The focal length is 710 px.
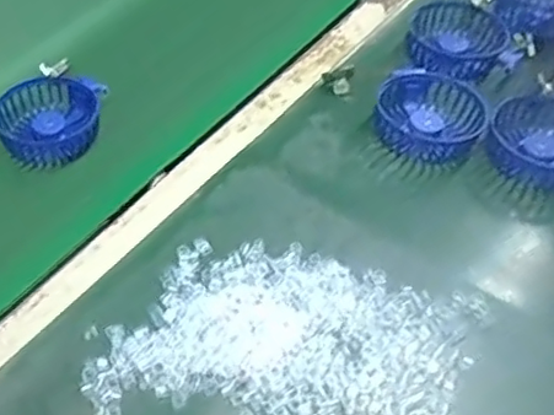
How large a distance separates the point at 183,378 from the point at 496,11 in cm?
47.5

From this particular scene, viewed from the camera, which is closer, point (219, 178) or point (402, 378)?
point (402, 378)

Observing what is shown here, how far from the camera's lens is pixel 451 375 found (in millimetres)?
472

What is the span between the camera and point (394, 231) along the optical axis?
1.824ft

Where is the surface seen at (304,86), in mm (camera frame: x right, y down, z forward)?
(23, -110, 663)

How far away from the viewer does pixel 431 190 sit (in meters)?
0.595

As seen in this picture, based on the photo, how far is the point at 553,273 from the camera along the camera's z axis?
0.547 m

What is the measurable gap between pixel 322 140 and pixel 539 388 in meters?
0.255

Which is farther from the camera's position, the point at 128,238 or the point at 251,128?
the point at 251,128

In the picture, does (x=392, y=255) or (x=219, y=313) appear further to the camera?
(x=392, y=255)

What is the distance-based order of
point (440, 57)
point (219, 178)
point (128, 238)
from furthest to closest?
point (440, 57) > point (219, 178) > point (128, 238)

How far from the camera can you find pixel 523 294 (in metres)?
0.527

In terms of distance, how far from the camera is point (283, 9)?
1130 millimetres

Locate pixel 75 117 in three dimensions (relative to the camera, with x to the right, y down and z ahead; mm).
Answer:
(-176, -79, 607)

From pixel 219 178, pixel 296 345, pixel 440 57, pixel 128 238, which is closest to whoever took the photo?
pixel 296 345

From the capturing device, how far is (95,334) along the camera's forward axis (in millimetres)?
458

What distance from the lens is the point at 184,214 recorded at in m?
0.539

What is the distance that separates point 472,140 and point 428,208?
7.9 cm

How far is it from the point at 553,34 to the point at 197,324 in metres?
0.495

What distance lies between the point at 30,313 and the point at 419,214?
30.6cm

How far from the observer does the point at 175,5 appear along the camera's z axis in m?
1.038

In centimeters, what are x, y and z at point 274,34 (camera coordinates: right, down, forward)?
(-0.7, -26.8, 113.1)

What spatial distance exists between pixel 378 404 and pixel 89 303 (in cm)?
20.2
